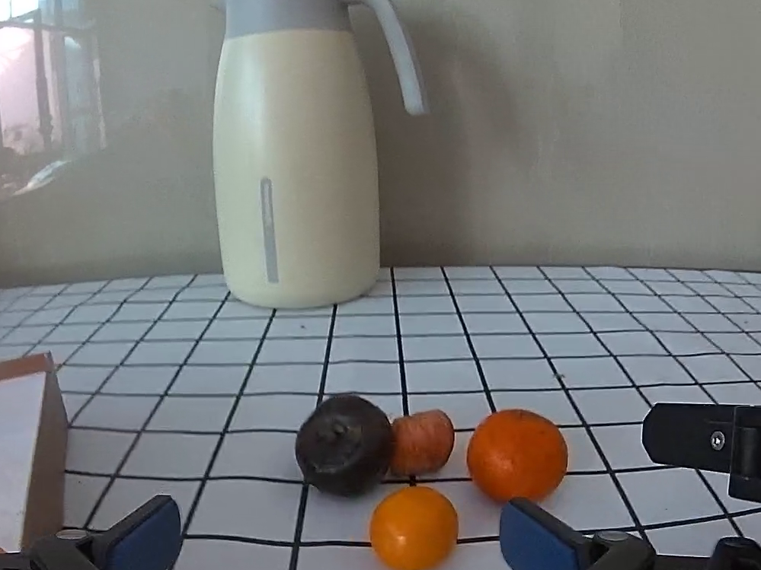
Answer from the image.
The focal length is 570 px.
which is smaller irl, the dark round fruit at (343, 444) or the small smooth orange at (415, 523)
small smooth orange
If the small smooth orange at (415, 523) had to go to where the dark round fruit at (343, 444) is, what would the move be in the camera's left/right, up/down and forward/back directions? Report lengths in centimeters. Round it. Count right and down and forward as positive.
[-2, -2, 4]
